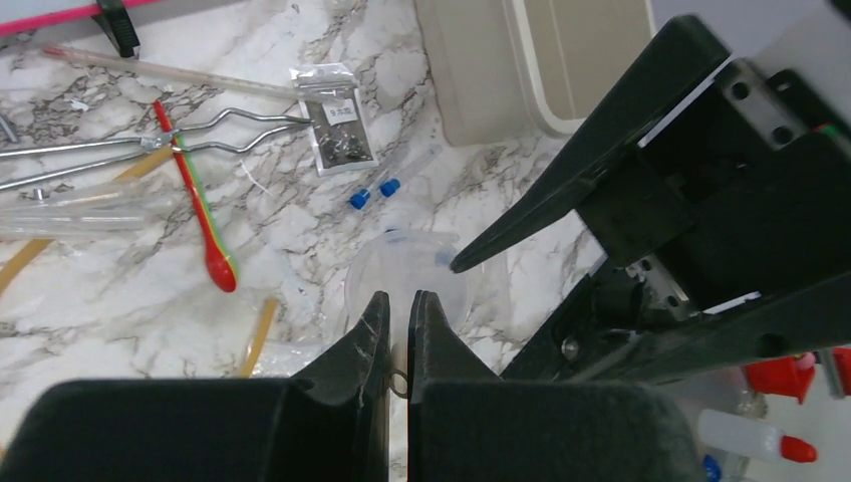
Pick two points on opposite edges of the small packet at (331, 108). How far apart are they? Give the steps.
True size: about 9.7 cm
Opposite edges: (320, 64), (348, 170)
Size in pixels = sqrt((348 - 320)^2 + (170 - 64)^2) = 110 px
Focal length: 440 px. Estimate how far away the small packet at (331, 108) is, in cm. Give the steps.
Distance from the camera = focal length * true size / size in pixels = 440 * 9.7 / 110 = 38.8 cm
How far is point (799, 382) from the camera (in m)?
0.82
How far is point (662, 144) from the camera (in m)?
0.18
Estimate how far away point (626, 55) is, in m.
0.46
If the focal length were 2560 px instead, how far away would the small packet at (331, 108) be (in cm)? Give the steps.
Distance from the camera = focal length * true size / size in pixels = 2560 * 9.7 / 110 = 225.7 cm
